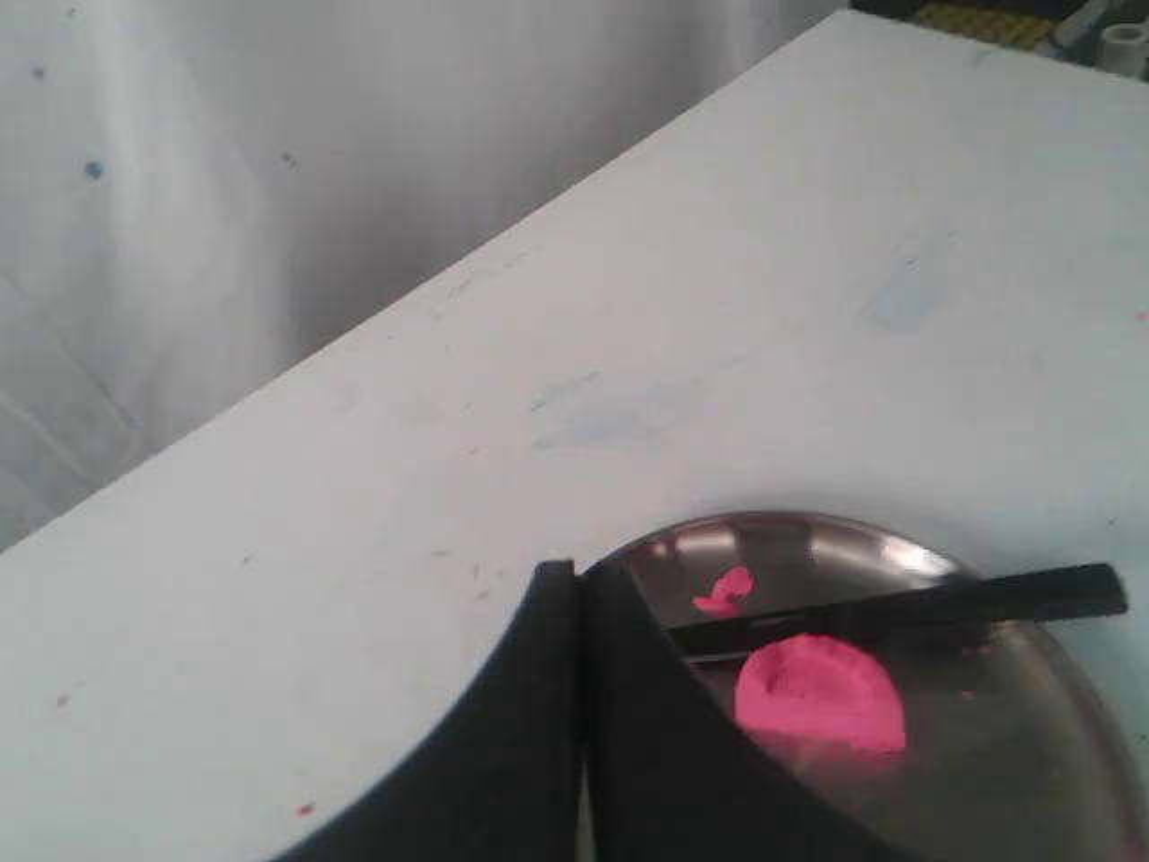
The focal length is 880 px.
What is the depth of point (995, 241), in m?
0.583
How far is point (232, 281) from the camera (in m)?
0.652
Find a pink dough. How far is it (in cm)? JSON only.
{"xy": [812, 686], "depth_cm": 37.3}
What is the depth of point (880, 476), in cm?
46.5
